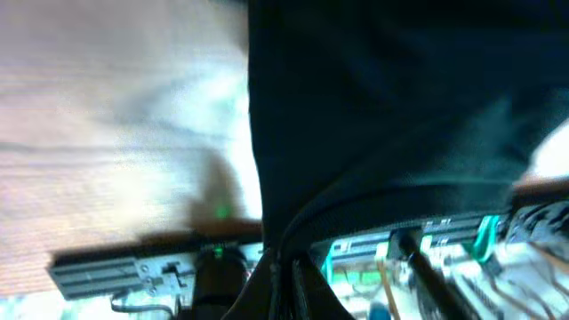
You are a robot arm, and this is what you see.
Q: At what distance from the camera does pixel (84, 266) appear? In centimetres, please.
A: 35 cm
Q: Which of pixel (58, 104) and pixel (81, 290) is at the greater distance from the camera?
A: pixel (81, 290)
Q: What's nearer the camera in this picture, pixel (452, 220) or pixel (81, 153)?
A: pixel (81, 153)
Q: Give the 3D distance separating pixel (141, 214) and pixel (81, 290). In centimetres, please.
A: 14 cm
Q: What's the z-distance of pixel (226, 128) from the camera? In centimetres, please.
A: 31 cm
Q: What distance is pixel (141, 214) from the camera at? In centimetres, please.
A: 34 cm
